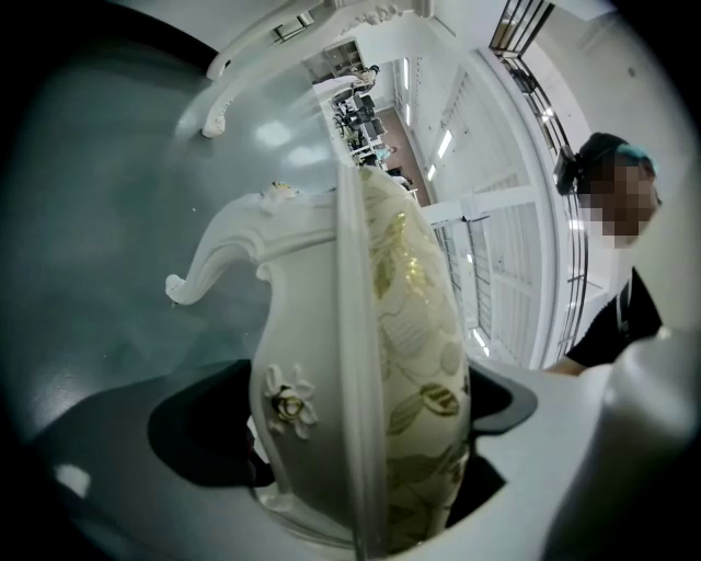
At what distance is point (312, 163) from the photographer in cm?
108.8

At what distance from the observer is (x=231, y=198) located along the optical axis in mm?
427

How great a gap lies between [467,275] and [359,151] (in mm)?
4705

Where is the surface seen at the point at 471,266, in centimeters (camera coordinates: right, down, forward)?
(303.6, -34.7, 376.0)

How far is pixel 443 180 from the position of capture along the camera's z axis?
14.026 feet

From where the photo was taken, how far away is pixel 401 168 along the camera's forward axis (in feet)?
15.758

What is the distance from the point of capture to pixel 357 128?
358.7 centimetres

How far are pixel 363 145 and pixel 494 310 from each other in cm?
571.7

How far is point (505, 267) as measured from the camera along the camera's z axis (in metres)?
2.636

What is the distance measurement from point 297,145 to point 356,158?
448.8 centimetres

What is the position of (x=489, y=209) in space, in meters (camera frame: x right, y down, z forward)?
(1.567, -0.823, 1.521)

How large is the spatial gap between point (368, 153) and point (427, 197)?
2434 millimetres

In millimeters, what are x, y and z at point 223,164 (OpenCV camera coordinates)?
(-440, -388, 398)

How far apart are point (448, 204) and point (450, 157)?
3.172 meters

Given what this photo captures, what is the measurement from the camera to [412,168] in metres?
4.788

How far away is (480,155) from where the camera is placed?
2202mm

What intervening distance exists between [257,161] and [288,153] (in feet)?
1.105

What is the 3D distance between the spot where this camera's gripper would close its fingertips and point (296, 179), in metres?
1.034

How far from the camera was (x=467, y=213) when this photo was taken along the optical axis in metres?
1.608
